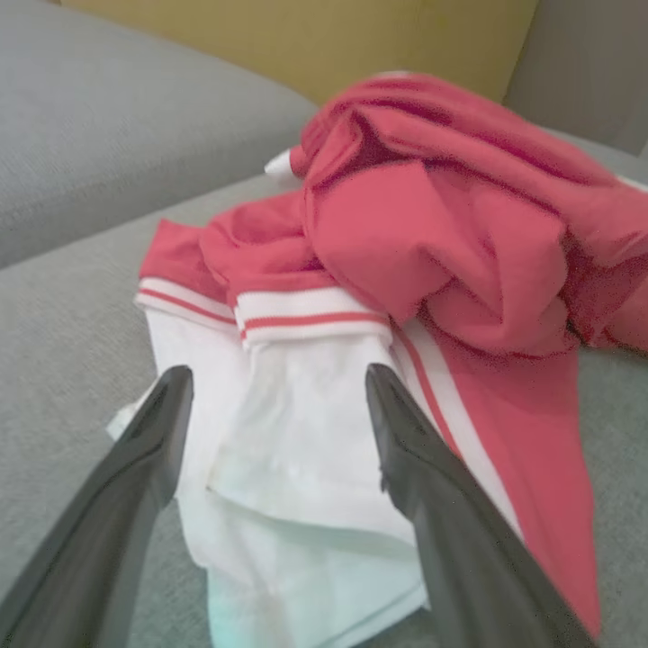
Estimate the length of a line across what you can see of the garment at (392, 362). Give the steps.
Physical size ≈ 17.3 cm
Endpoints: (227, 211), (592, 545)
Size in pixels = √((592 − 227)² + (545 − 211)²) = 495 px
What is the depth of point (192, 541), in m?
0.129
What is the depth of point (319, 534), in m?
0.122
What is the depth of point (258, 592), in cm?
11.8
